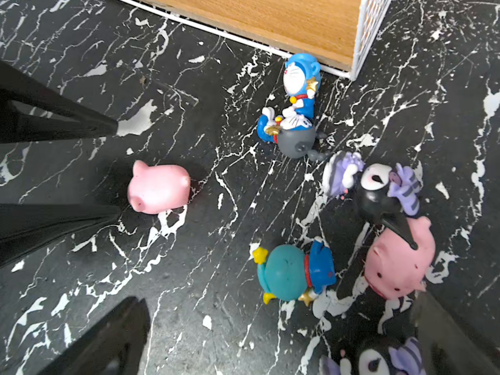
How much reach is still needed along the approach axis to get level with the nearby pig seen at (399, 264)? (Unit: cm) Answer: 5.3 centimetres
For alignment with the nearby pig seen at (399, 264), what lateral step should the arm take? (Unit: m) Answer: right 0.065 metres
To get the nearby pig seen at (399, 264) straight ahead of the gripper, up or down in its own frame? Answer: down
